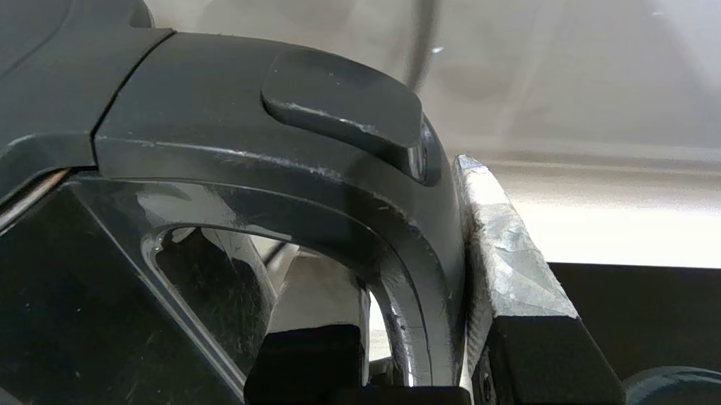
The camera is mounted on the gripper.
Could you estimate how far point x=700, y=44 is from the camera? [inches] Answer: 9.6 inches
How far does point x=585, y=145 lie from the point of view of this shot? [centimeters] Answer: 30.0 centimeters
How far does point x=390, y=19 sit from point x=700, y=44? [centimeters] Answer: 17.6 centimeters
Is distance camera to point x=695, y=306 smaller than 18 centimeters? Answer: no
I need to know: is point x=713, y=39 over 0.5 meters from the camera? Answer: no
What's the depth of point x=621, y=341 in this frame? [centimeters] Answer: 34.4 centimeters
